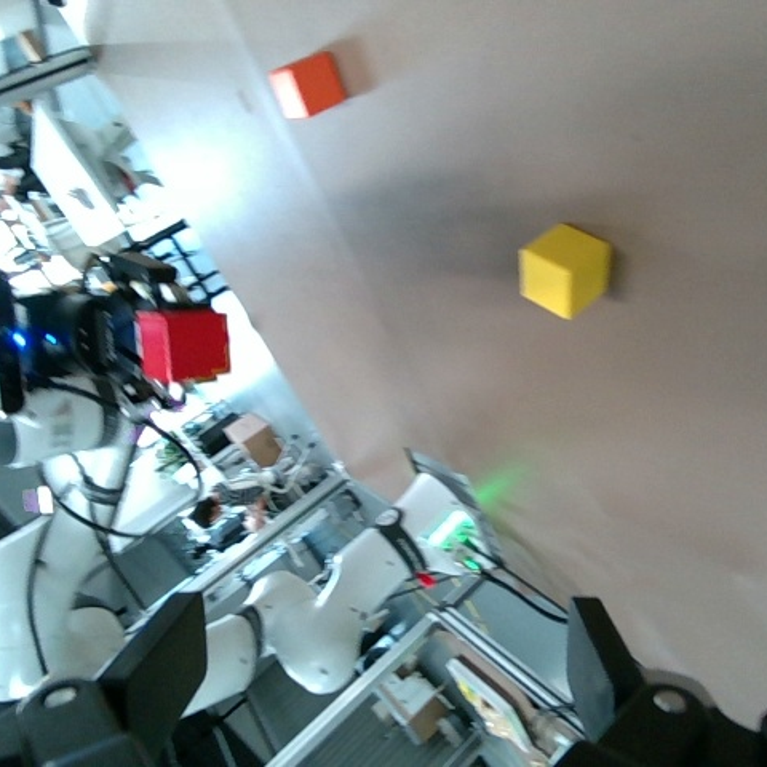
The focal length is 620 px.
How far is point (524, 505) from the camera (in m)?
0.925
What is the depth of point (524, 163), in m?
0.508
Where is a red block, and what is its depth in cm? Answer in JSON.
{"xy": [307, 87], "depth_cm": 63.9}
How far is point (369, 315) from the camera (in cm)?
95.9
